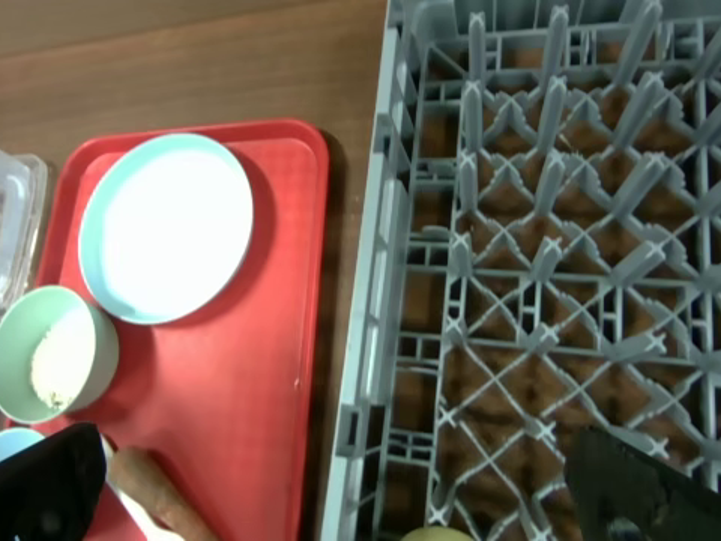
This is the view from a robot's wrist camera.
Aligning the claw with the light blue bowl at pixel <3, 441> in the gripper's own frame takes 28.2 cm to the left and 23.1 cm down.
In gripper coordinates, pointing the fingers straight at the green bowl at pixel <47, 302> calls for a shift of 26.7 cm to the left and 14.2 cm down.
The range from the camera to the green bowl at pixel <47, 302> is 44.6 cm.
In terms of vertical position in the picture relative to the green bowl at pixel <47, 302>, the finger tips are further down.
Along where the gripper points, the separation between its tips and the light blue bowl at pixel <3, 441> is 23.8 cm.
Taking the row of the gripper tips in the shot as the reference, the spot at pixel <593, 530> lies below it.
